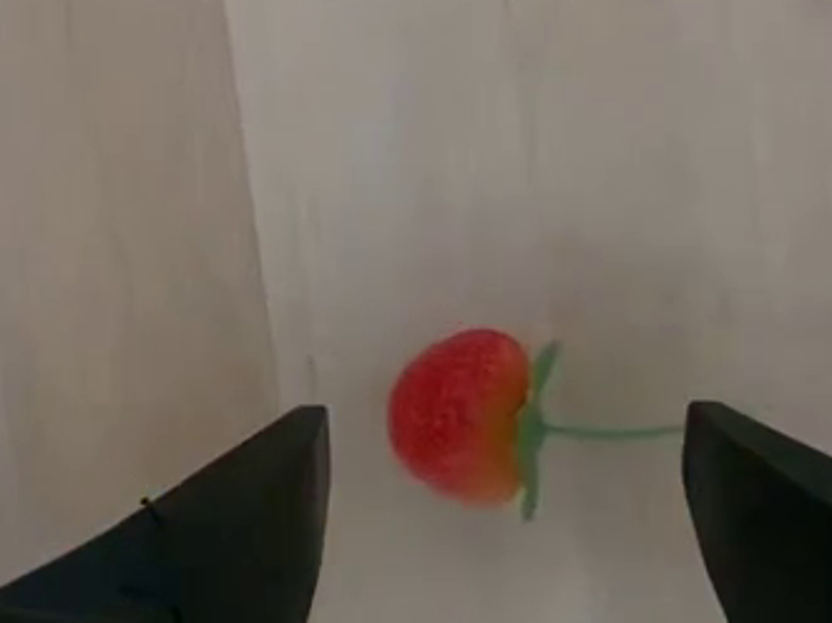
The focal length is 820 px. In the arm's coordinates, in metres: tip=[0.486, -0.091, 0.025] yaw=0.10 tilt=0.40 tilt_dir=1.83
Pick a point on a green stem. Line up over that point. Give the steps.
Green stem: at (612, 433)
Going straight down, the gripper lands at: (501, 422)
Gap right in the image: about 0.019 m
Gap up in the image: about -0.003 m
Image right, in the arm's axes = (cos(yaw), sin(yaw)) = (cos(0.10), sin(0.10)) = (0.995, 0.100)
Image up, in the arm's axes = (-sin(yaw), cos(yaw)) = (-0.100, 0.995)
Move = gap right * image right + gap up * image up = 0.019 * (0.995, 0.100) + (-0.003) * (-0.100, 0.995) = (0.019, -0.001) m
Goal = tip + move = (0.486, -0.091) + (0.019, -0.001) = (0.505, -0.092) m
Length of the move = sqrt(0.019^2 + (-0.001)^2) = 0.019 m
Lined up before moving (within 0.02 m)? 0.019 < 0.02, so yes
